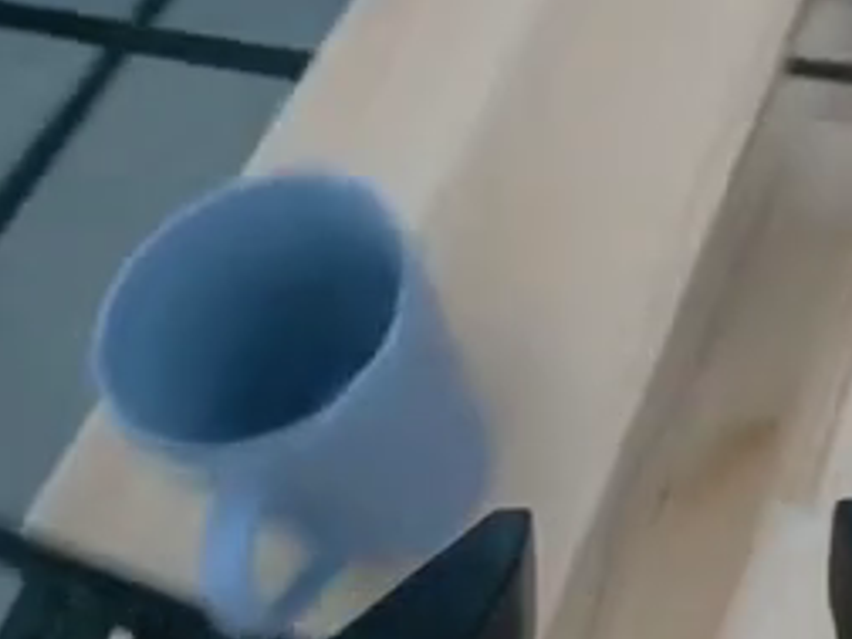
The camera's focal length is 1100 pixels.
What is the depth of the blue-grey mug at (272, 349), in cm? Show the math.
Real size ~ 11.1 cm
Edges: (200, 205), (377, 559)
Apparent size = sqrt((377 - 200)**2 + (559 - 205)**2) = 396 px
Distance = focal length * real size / apparent size = 1100 * 11.1 / 396 = 30.8 cm
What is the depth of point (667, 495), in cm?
49.7
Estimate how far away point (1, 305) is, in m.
1.854
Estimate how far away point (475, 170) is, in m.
0.421
